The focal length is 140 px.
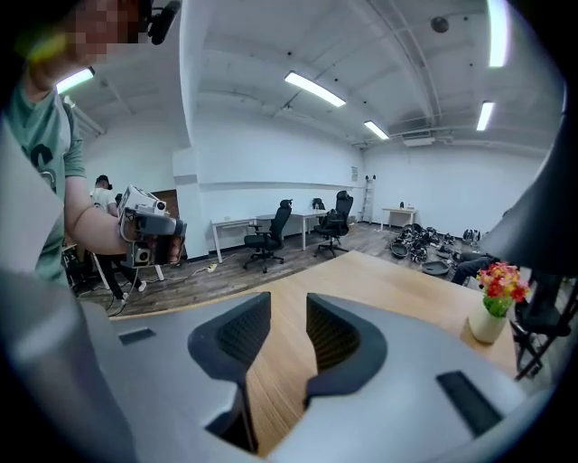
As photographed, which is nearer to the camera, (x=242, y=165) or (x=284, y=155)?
(x=242, y=165)

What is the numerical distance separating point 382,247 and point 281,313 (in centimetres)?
312.6

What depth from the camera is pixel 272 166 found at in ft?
9.928

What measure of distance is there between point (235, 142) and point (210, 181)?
0.971 m

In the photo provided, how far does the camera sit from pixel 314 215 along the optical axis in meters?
2.773

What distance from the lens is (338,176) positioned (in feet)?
13.888

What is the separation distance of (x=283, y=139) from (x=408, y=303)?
368.0cm

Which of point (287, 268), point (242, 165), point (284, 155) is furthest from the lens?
point (284, 155)

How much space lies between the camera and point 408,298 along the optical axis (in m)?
0.345

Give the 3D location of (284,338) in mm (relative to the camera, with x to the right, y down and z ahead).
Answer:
(-14, 267, 285)

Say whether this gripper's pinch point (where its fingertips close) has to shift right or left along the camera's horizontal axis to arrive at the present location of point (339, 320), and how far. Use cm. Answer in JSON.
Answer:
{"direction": "right", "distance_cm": 4.0}

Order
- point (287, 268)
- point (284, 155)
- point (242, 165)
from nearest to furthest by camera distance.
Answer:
point (287, 268) → point (242, 165) → point (284, 155)

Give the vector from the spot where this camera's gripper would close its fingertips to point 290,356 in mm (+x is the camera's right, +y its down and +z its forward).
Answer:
(8, 227, 132)

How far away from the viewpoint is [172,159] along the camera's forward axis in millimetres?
1935

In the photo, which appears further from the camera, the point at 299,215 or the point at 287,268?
the point at 299,215

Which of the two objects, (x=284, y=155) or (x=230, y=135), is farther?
(x=284, y=155)

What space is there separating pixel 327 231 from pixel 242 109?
3.172m

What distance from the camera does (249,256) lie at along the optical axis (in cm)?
263.1

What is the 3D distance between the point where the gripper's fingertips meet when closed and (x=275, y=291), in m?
0.401

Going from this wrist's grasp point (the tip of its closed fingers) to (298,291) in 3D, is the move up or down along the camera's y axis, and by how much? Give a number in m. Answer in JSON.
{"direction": "down", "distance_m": 0.166}

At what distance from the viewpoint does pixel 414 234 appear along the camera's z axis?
2895 mm

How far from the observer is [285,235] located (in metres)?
3.681

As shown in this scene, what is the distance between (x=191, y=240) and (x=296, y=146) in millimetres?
3313

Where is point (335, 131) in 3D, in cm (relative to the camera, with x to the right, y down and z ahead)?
(142.6, -307.7, 358.7)

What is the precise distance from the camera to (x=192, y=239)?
2347 mm

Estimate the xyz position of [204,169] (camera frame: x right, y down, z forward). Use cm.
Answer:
(-166.7, -119.3, 229.1)

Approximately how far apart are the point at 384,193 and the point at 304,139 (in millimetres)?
3458
